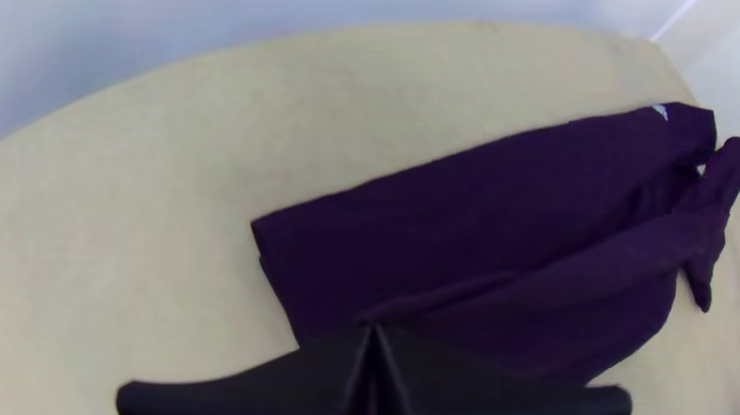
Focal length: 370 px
**Question:** What's farther from the viewpoint: the spot at pixel (x=57, y=220) or the spot at pixel (x=356, y=341)?
**Answer:** The spot at pixel (x=57, y=220).

**Question:** I want the depth gap: how far behind the spot at pixel (x=79, y=195) is the spot at pixel (x=542, y=209)? Roughly is fine.
**Answer:** Around 71 mm.

**Question:** Work out how far the spot at pixel (x=327, y=212) is from the camera's viewpoint. Roughly is fine.
**Answer:** Around 256 mm.

**Question:** In three-dimensional space, how far apart are the spot at pixel (x=542, y=209) and the spot at pixel (x=57, y=220)? Roughly is fine.
**Answer:** Around 395 mm.

**Question:** The spot at pixel (x=80, y=244) — depth? Roughly is fine.
**Answer:** Around 208 mm.

**Question:** Can you tell how far the spot at pixel (x=542, y=246) is from the camera? Roughly is fine.
**Answer:** Around 277 mm.

